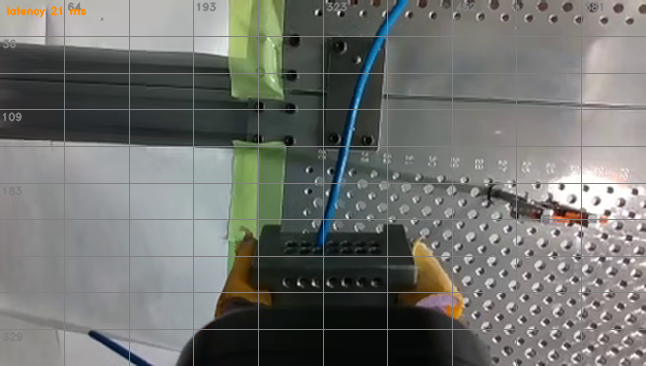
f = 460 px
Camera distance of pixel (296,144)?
~0.426 m

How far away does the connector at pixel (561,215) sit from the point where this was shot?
~0.255 m

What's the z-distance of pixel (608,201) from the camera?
~0.395 m

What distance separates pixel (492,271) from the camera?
~0.412 m

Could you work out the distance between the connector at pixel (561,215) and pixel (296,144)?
~0.240 m

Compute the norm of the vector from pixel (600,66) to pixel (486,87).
~0.093 m

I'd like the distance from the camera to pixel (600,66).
~0.387 m

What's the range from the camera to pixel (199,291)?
~0.450 m

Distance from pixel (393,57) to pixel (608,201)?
~0.223 m

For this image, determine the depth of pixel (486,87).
~0.400 m

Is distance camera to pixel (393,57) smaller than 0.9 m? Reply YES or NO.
YES

